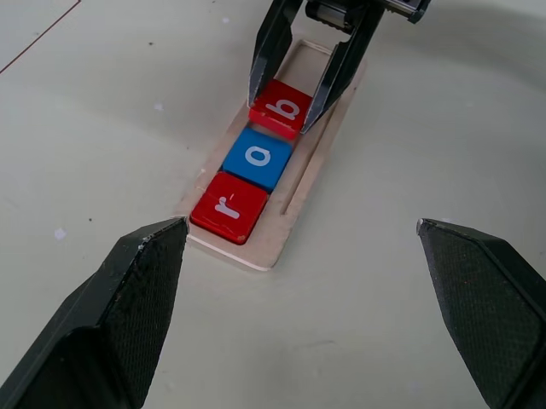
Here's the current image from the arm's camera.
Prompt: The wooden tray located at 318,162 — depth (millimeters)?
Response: About 197 mm

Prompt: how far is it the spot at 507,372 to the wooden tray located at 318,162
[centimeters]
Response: About 14.6 cm

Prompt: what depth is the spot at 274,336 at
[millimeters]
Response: About 158 mm

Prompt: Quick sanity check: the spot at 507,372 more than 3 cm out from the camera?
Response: Yes

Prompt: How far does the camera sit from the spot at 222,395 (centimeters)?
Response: About 14.3 cm

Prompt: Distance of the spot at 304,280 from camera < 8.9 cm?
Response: No

